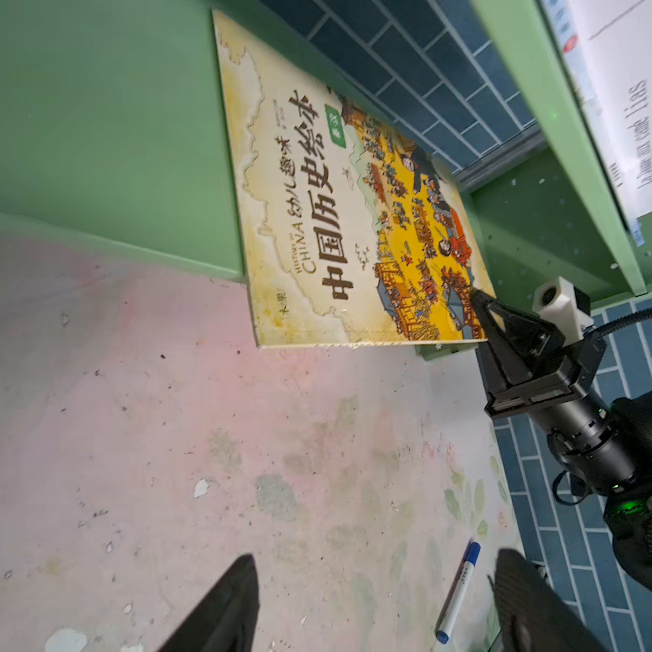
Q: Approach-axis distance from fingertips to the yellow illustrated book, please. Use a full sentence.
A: Looking down the gripper's axis, the fingertips are behind the yellow illustrated book by 158 mm.
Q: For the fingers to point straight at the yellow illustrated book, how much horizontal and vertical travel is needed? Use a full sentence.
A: For the TCP to aim directly at the yellow illustrated book, the required in-plane correction is 5 mm left and 39 mm up.
